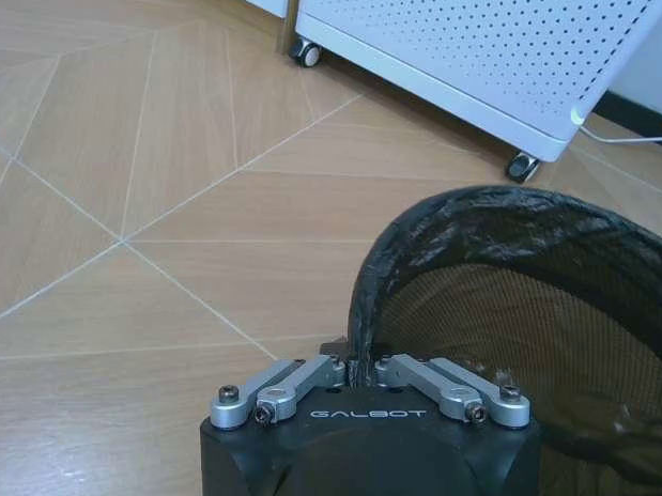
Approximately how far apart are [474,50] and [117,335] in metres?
0.664

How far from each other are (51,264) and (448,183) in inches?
23.04

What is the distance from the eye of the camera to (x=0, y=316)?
0.407m

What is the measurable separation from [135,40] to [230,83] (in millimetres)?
215

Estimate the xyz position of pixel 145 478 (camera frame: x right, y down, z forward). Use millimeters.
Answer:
(-154, 192, 345)

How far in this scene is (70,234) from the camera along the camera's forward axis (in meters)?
0.486

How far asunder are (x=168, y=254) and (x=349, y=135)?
0.396 meters

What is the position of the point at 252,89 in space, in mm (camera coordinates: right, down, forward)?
(-145, -295, 783)

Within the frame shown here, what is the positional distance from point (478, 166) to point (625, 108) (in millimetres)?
533

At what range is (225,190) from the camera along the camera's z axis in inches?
23.24

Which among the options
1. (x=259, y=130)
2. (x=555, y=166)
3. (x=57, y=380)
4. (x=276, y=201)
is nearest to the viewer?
(x=57, y=380)

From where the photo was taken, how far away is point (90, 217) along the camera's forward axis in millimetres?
510

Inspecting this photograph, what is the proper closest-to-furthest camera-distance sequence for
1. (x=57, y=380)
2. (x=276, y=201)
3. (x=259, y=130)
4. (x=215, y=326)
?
(x=57, y=380) → (x=215, y=326) → (x=276, y=201) → (x=259, y=130)

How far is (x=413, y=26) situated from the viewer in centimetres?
72.0

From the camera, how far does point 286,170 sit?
647 mm

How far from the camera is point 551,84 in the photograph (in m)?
0.652

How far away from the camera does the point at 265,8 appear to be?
0.850 meters

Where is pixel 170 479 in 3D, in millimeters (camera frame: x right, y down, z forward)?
(-135, 194, 348)

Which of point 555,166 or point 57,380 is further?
point 555,166

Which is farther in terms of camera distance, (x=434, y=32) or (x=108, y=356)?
(x=434, y=32)

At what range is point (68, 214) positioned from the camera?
0.506 meters

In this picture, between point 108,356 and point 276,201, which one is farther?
point 276,201

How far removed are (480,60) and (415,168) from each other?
201mm
